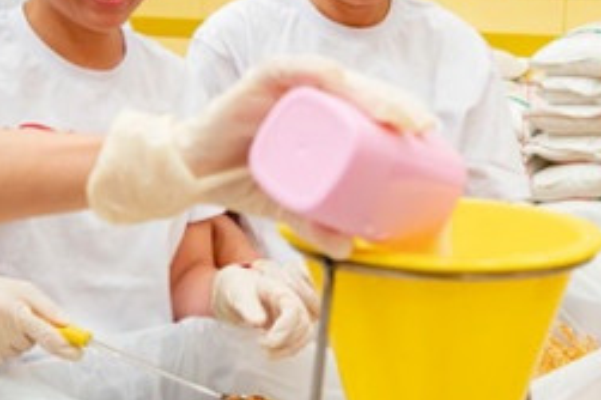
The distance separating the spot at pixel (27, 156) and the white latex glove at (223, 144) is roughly 0.177 m.
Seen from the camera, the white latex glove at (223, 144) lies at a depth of 1.103 m.
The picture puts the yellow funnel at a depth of 0.987 m.
